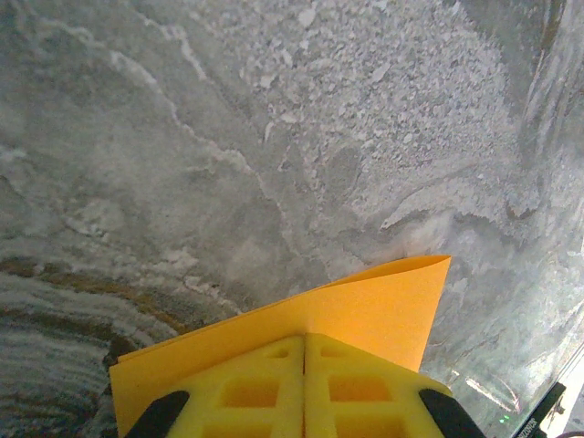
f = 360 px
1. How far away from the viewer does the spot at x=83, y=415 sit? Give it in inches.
around 2.4in
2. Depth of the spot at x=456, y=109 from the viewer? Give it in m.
around 0.102m
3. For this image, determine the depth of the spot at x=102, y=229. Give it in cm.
around 5.4cm
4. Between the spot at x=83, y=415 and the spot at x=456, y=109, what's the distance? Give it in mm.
around 113mm
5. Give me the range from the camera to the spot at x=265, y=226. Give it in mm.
around 73mm
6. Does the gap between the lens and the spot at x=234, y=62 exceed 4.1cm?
yes
